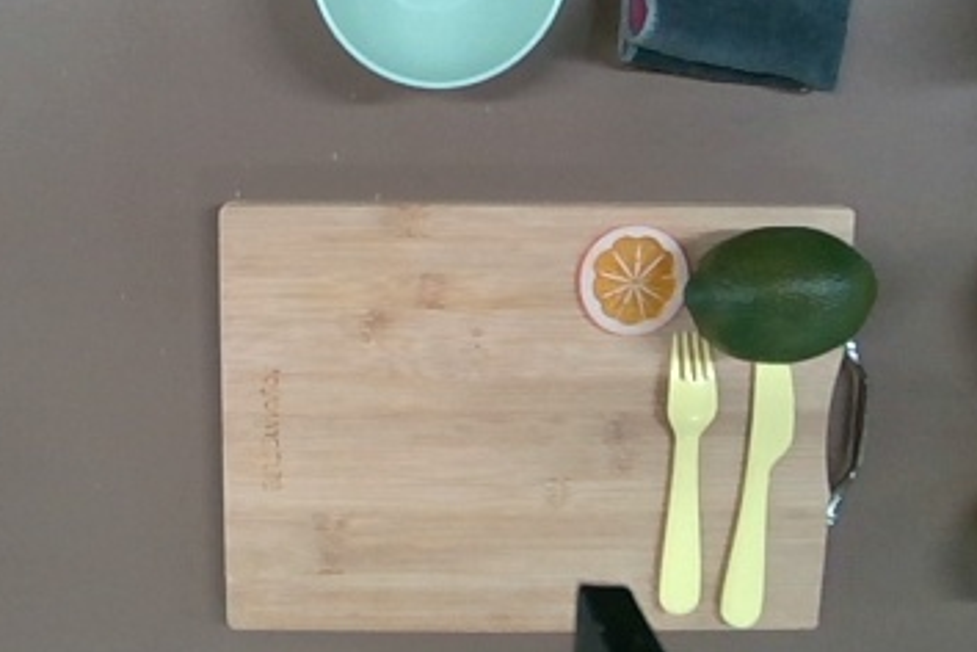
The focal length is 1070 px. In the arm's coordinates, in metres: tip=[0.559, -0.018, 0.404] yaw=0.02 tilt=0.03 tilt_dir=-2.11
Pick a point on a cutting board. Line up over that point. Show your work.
Cutting board: pixel (525, 410)
Where the gripper would land: (324, 226)
Gap right in the image ≈ 0.106 m
Gap up in the image ≈ -0.101 m
Image right, in the arm's axes = (cos(yaw), sin(yaw)) = (cos(0.02), sin(0.02)) = (1.000, 0.020)
Image up, in the arm's axes = (-sin(yaw), cos(yaw)) = (-0.020, 1.000)
Move = gap right × image right + gap up × image up = 0.106 × (1.000, 0.020) + (-0.101) × (-0.020, 1.000) = (0.108, -0.099) m
Target = tip + move = (0.559, -0.018) + (0.108, -0.099) = (0.667, -0.117) m
Distance to move = √(0.108² + (-0.099)²) = 0.147 m
Lined up before the move (within 0.02 m)? 0.147 ≥ 0.02, so no
